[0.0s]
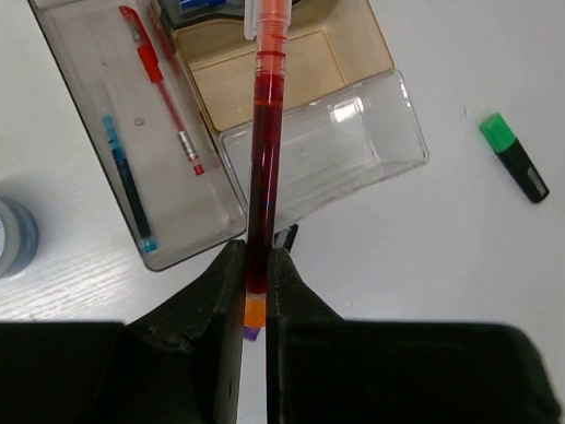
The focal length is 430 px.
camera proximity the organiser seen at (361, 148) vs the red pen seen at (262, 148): the red pen
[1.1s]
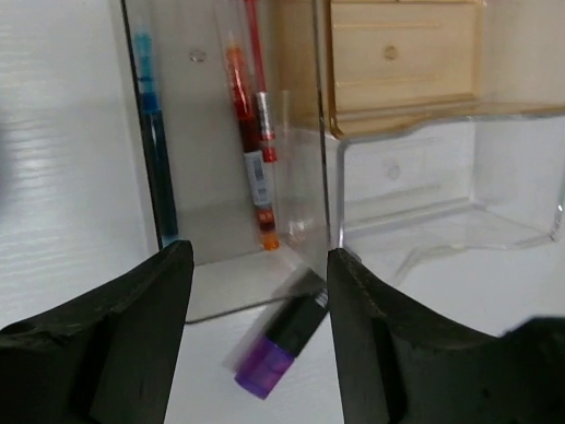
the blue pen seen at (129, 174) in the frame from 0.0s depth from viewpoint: 34.0 cm
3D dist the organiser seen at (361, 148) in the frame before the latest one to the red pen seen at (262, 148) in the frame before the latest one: 28.5 cm
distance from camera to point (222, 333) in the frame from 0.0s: 7.3 cm
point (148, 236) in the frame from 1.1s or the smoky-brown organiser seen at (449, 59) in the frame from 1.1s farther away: the smoky-brown organiser seen at (449, 59) in the frame from 1.1s
